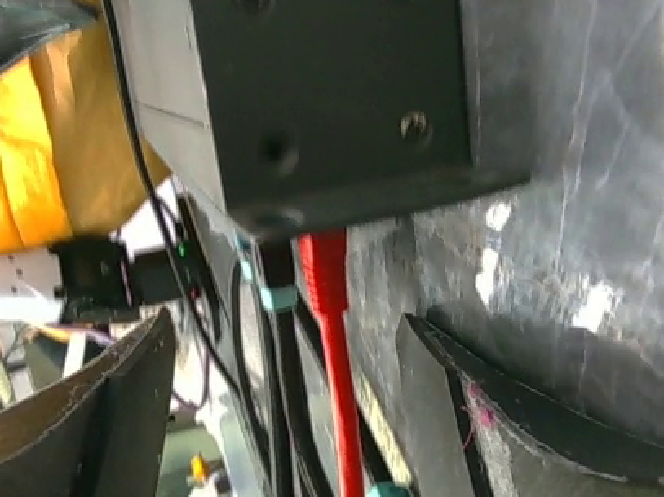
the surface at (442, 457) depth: 11.1 centimetres.
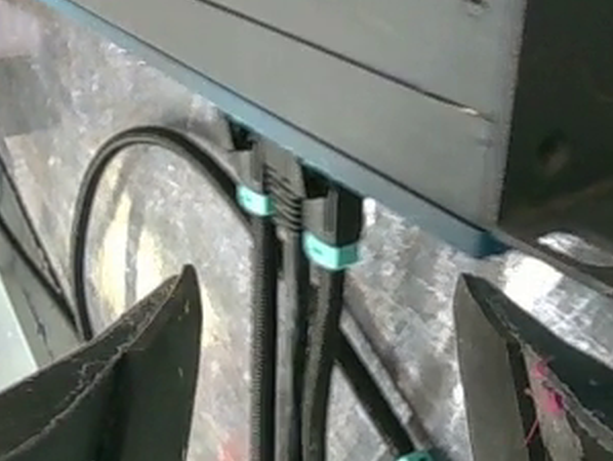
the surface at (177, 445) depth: 12.8 centimetres.
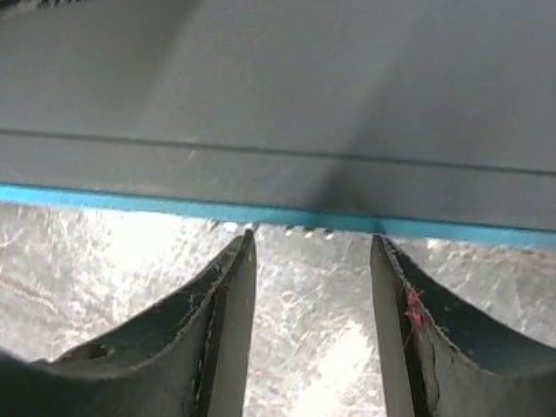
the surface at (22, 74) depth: 15.5 centimetres.
